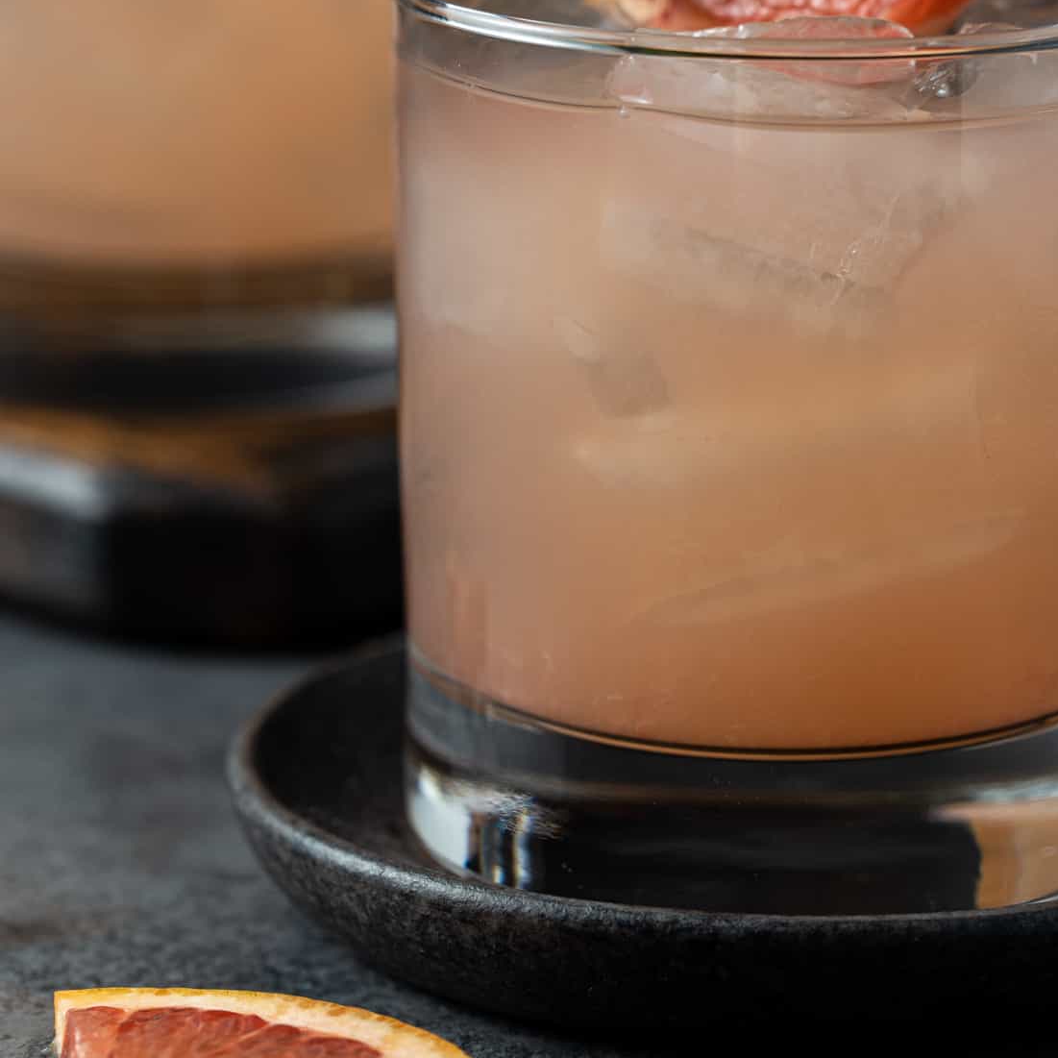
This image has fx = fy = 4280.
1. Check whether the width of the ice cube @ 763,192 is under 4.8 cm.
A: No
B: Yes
B: Yes
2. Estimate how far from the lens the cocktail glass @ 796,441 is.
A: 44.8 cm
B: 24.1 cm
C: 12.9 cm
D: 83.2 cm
A: 44.8 cm
